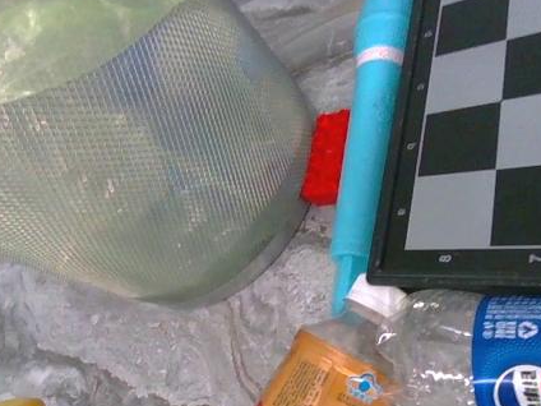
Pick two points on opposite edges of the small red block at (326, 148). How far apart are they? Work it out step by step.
Actual span ~ 6.6 cm
Endpoints: (317, 206), (332, 112)
Span in pixels = sqrt((332 - 317)**2 + (206 - 112)**2) = 95 px
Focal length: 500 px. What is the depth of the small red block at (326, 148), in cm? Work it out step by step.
Depth = focal length * actual span / span in pixels = 500 * 6.6 / 95 = 34.7 cm
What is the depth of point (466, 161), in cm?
24.8
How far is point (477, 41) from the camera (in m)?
0.274
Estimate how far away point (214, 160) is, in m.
0.281
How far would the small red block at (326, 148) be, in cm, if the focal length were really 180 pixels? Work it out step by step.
Depth = focal length * actual span / span in pixels = 180 * 6.6 / 95 = 12.5 cm
